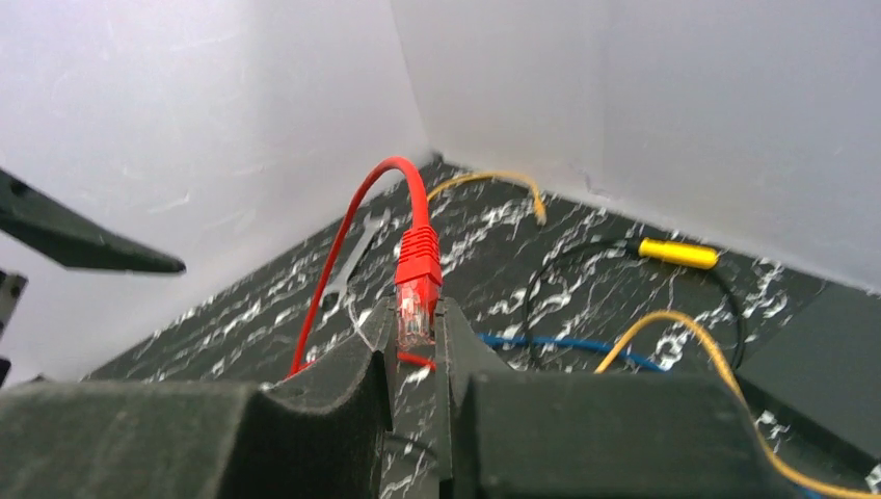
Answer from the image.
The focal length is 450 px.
With depth measured from the camera, does `depth(the red plug at (417, 278)) > depth(the yellow plug at (689, 255))` hold? Return JSON. Answer: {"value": "no"}
To bring the yellow plug at (689, 255) into the middle of the view after focusing on the red plug at (417, 278), should I tell the operator to pan left or right? Return JSON. Answer: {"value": "right"}
Putting the red plug at (417, 278) into the spot the yellow plug at (689, 255) currently occupies means moving it which way in the image, left or right? Return JSON. Answer: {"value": "right"}
